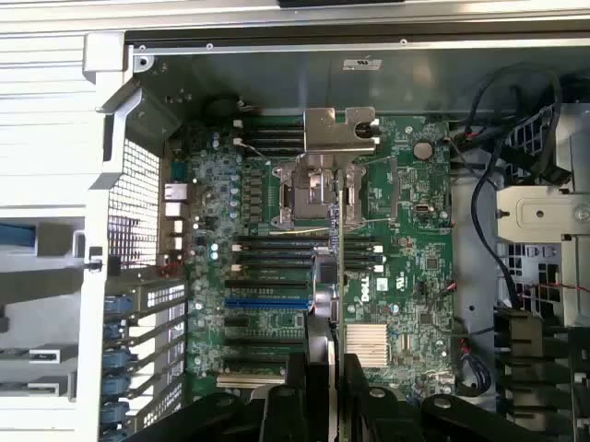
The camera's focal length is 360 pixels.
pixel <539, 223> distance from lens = 12 in
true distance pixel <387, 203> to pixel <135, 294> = 10 in
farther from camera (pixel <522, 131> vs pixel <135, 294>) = pixel <522, 131>
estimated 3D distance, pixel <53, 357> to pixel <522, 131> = 22 in
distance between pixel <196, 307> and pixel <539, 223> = 13 in
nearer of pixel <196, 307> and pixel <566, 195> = pixel <566, 195>
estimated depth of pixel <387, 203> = 15 in
